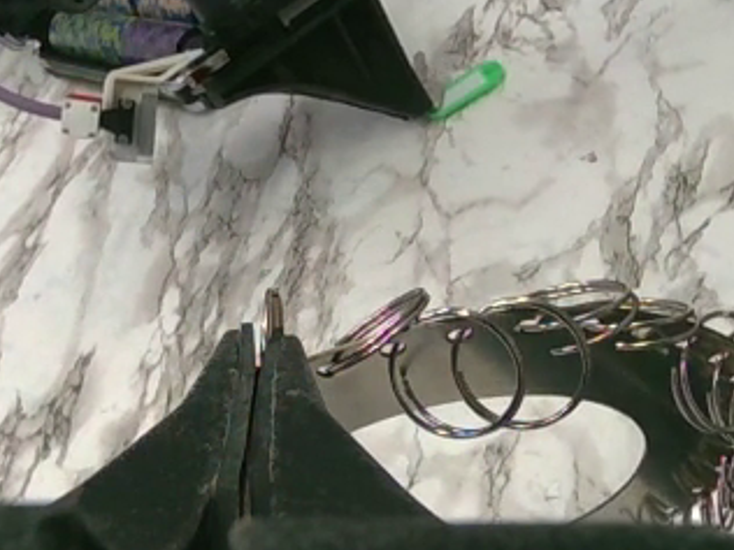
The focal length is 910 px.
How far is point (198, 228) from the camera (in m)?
0.56
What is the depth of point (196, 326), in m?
0.51
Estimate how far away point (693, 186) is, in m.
0.41
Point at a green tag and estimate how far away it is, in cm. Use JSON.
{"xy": [486, 75], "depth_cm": 51.0}
